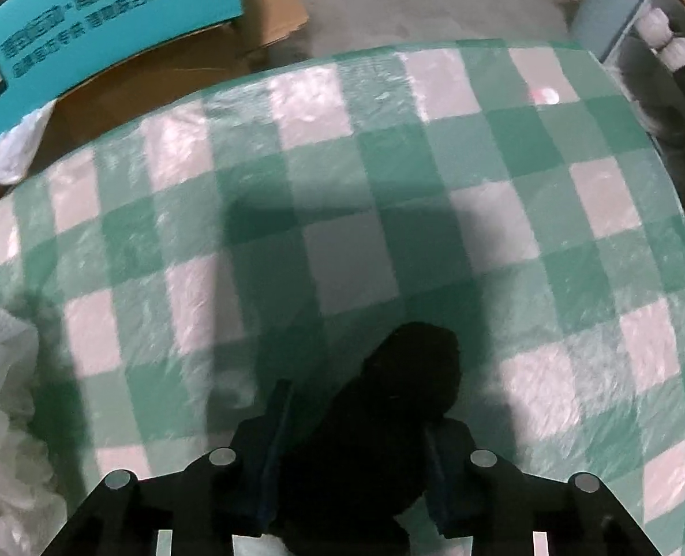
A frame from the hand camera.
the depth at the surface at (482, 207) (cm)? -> 13.4cm
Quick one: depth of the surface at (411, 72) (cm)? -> 13.9cm
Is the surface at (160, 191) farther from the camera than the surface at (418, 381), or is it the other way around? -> the surface at (160, 191)
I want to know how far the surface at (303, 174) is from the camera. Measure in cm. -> 13.9cm
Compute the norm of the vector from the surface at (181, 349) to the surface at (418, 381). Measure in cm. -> 9.1cm
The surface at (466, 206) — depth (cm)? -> 13.4cm
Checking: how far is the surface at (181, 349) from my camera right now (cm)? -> 12.9cm
